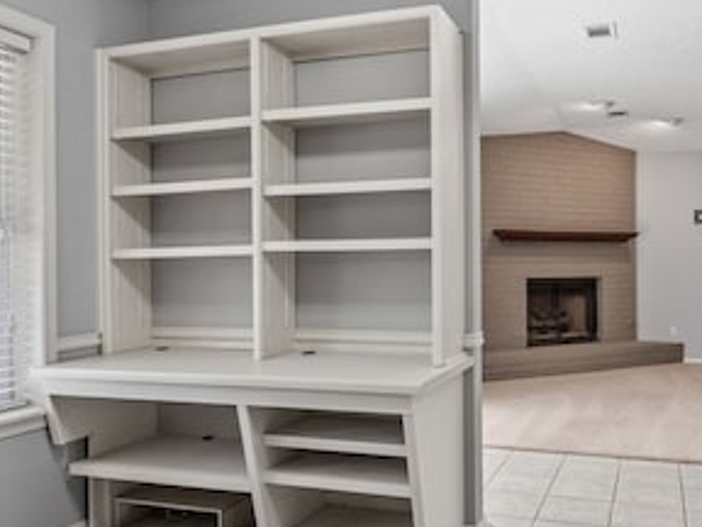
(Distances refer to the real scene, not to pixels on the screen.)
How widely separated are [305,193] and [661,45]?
8.91 feet

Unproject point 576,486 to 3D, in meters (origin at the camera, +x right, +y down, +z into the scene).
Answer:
(1.22, 1.19, 3.41)

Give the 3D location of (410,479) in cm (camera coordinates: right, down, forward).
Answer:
(23, 77, 237)

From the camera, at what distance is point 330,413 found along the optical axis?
117 inches

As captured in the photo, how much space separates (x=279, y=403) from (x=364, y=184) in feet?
2.99

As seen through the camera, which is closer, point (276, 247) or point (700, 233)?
point (276, 247)

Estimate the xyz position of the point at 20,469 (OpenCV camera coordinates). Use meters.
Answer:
(-1.28, 0.82, 2.83)

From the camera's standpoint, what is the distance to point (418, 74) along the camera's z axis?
9.49 feet

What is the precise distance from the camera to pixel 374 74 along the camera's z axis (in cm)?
299

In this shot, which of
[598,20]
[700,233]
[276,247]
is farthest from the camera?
[700,233]

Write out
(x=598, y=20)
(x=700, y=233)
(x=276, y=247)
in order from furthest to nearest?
(x=700, y=233), (x=598, y=20), (x=276, y=247)

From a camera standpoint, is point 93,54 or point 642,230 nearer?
point 93,54

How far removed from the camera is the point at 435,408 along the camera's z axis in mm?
2525

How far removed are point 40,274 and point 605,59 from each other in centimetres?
368

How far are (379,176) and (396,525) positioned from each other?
1512mm

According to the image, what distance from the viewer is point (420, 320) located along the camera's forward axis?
2922mm

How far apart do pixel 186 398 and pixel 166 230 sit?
1.12 meters

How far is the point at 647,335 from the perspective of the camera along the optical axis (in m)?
7.53

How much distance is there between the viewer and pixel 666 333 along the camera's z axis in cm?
745

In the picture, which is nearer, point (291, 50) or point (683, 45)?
point (291, 50)

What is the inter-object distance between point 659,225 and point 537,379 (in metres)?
2.60

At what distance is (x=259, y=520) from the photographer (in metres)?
2.70

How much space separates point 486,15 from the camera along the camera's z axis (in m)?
3.65
